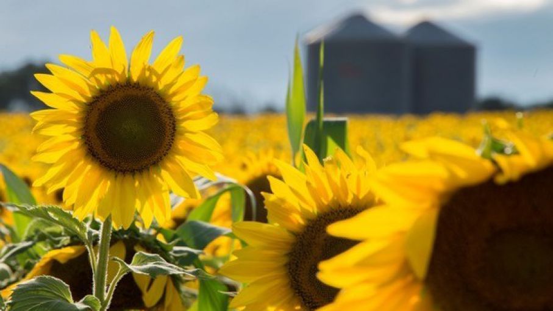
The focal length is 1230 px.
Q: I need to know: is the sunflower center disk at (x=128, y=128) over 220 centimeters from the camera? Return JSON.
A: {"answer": false}
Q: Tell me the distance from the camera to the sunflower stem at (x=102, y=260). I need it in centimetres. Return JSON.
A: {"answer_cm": 133}
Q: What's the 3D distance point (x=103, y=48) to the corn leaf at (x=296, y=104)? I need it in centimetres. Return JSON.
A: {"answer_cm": 34}
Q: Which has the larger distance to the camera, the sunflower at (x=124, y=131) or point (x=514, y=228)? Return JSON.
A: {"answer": "sunflower at (x=124, y=131)"}
